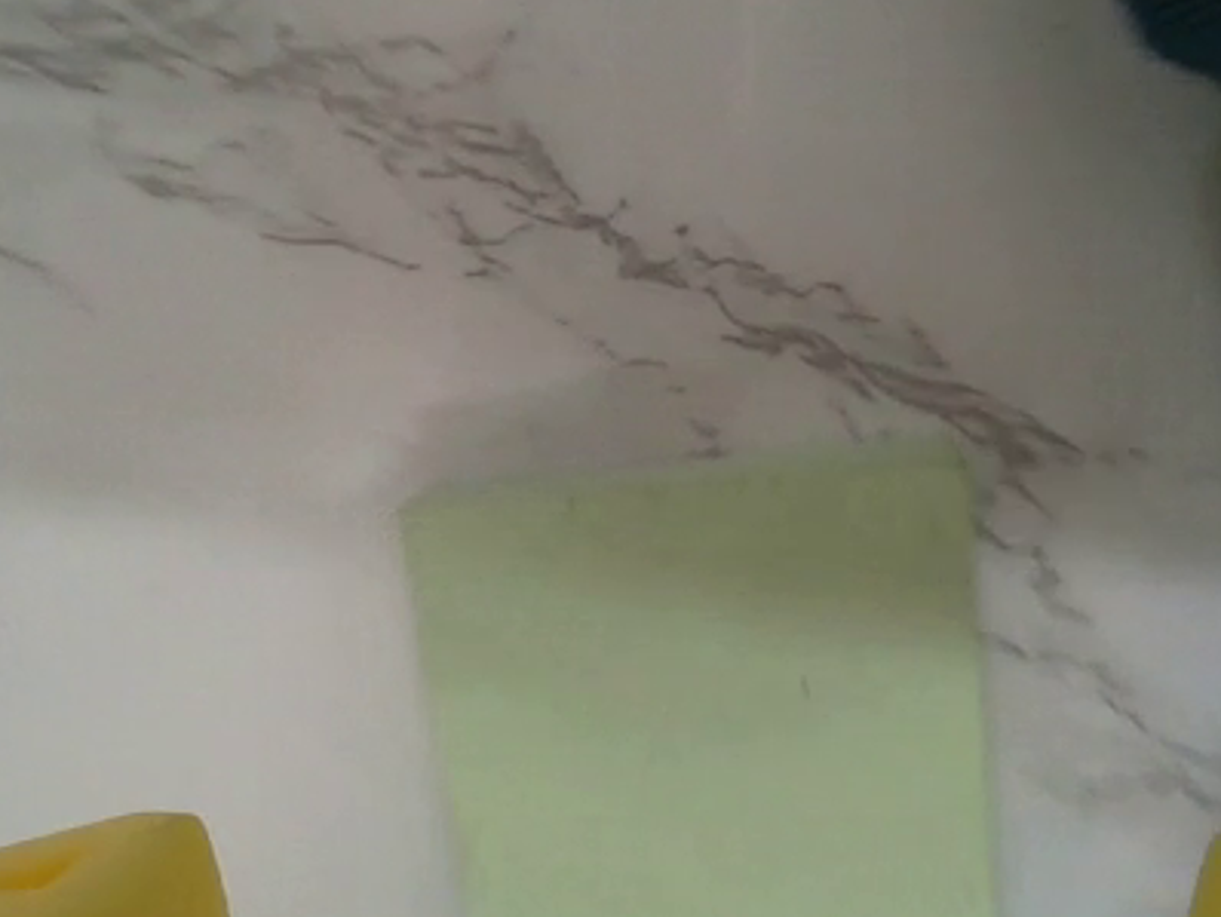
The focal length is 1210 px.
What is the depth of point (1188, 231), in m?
0.106
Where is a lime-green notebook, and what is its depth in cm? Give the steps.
Position in the image: (642, 709)
Edge pixels: (460, 868), (989, 820)
Apparent span = sqrt((989 - 460)^2 + (868 - 820)^2) = 531 px
Real span ≈ 5.3 cm
Distance = focal length * real span / apparent span = 1210 * 5.3 / 531 = 12.1 cm
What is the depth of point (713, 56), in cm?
10.5
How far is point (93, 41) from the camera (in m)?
0.107
